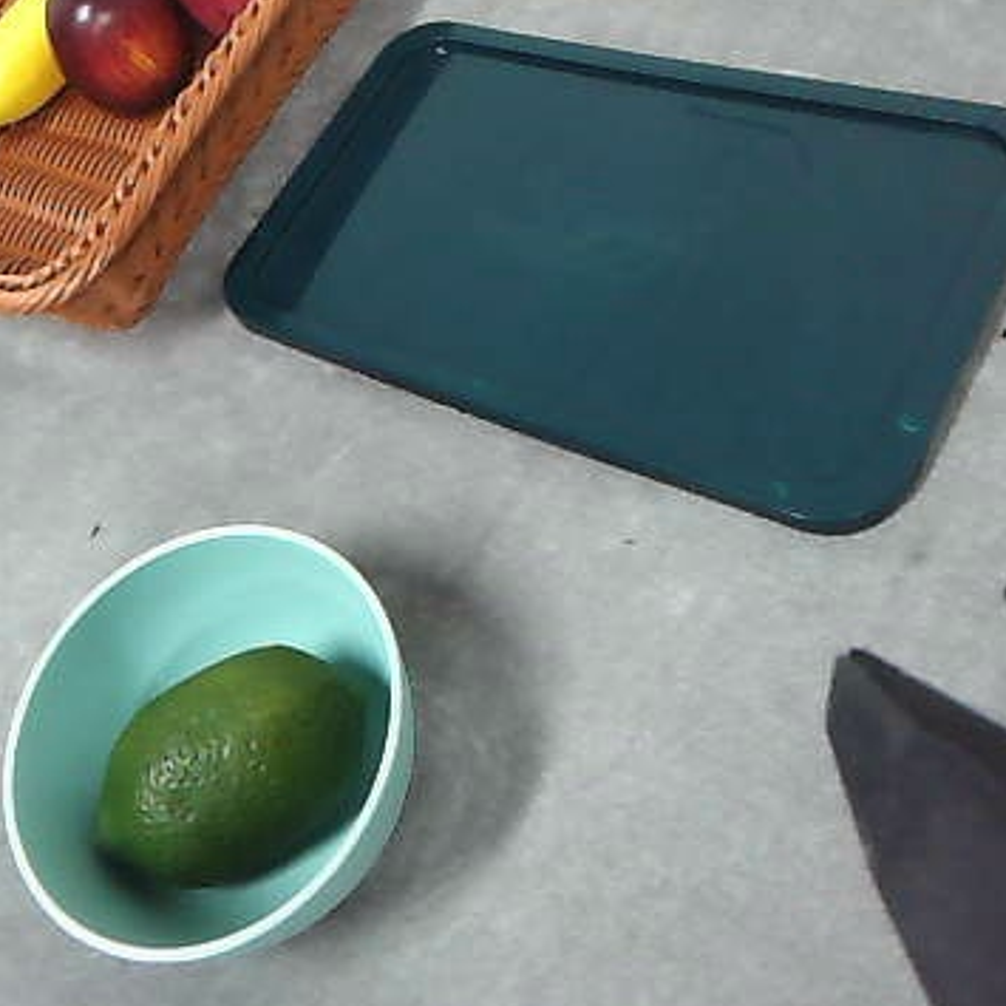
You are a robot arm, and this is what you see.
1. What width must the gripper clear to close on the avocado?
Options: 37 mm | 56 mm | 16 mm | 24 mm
56 mm
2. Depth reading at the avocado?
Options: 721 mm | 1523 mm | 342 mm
342 mm
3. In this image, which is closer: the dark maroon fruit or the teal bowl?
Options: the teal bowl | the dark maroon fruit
the teal bowl
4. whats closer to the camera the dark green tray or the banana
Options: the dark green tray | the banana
the dark green tray
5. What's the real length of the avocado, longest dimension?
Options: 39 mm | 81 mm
81 mm
